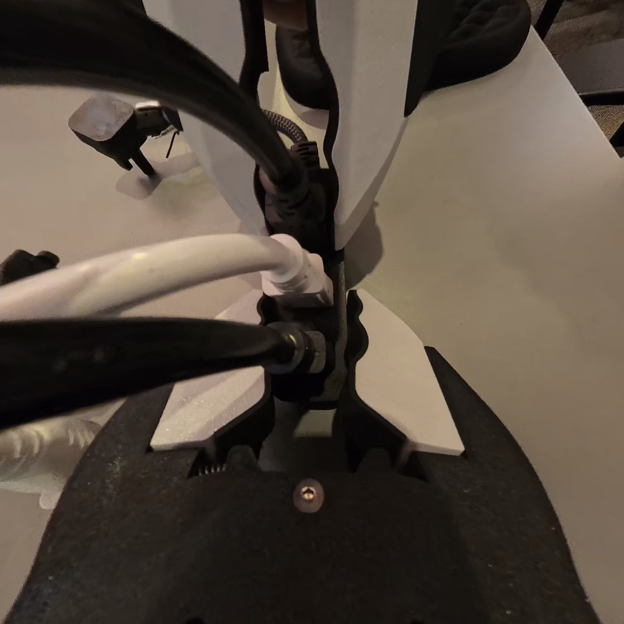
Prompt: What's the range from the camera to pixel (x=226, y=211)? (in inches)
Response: About 7.3 inches.

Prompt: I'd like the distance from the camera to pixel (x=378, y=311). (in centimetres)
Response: About 11.1 centimetres.

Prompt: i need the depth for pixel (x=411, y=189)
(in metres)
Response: About 0.173 metres.

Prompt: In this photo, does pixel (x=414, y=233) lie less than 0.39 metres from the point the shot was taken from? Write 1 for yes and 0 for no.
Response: 1

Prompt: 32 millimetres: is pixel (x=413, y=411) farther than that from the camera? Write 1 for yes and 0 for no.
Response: 1

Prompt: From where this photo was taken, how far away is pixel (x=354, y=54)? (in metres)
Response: About 0.073 metres.

